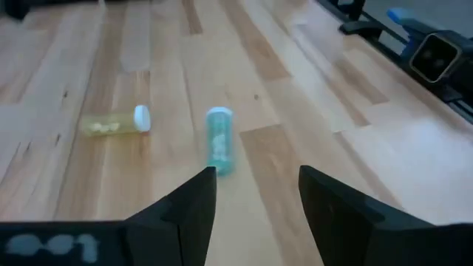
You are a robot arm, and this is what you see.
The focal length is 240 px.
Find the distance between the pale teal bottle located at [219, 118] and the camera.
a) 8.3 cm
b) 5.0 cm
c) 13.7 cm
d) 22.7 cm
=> d) 22.7 cm
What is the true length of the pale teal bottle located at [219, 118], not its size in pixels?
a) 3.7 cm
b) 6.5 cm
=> b) 6.5 cm
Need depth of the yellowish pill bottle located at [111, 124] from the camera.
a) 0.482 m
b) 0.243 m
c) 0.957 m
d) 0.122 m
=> b) 0.243 m
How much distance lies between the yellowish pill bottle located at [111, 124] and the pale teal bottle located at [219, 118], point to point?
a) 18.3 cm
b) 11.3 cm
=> b) 11.3 cm
